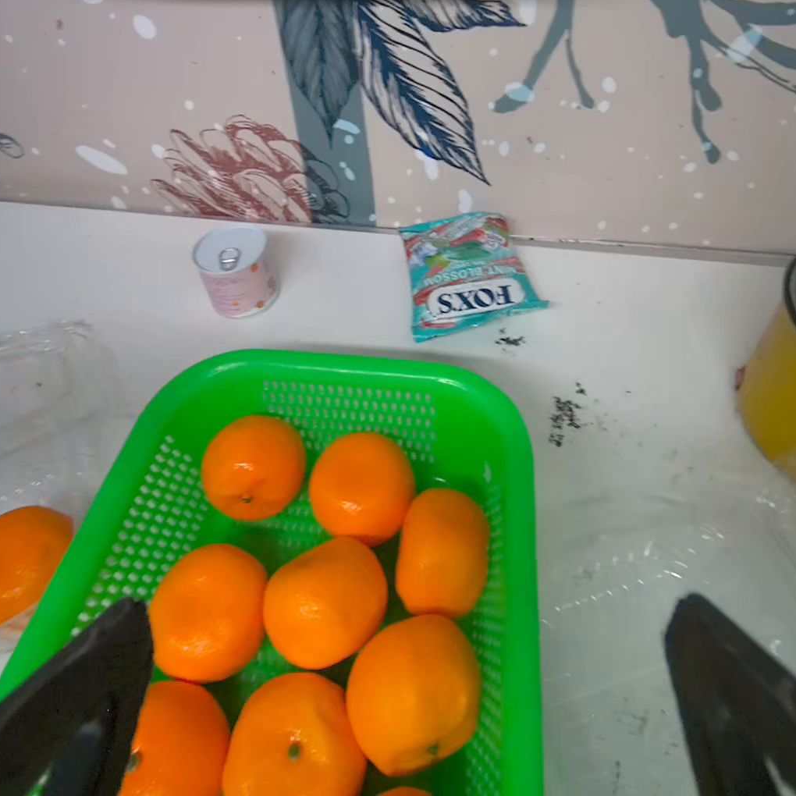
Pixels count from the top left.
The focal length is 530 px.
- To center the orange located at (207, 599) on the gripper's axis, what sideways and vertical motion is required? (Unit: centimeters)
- The alignment correction needed for the orange located at (207, 599) in the tool frame is 12.4 centimeters to the left and 19.5 centimeters down.
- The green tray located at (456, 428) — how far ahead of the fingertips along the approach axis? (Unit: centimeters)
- 25.0 centimeters more.
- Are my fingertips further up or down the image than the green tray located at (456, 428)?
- The fingertips are further down in the image.
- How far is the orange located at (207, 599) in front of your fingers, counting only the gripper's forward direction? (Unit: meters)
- Roughly 0.151 meters.
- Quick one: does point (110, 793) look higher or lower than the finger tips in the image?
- Point (110, 793) is lower in the image.
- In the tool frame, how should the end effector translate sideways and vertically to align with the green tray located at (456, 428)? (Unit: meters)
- The gripper should go 0.033 meters to the right and 0.148 meters down.
